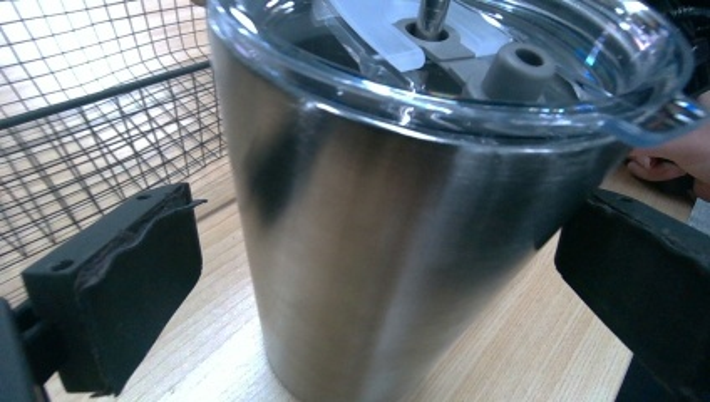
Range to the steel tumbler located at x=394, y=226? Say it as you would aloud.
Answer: Six centimetres.
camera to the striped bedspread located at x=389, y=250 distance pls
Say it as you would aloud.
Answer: Not visible.
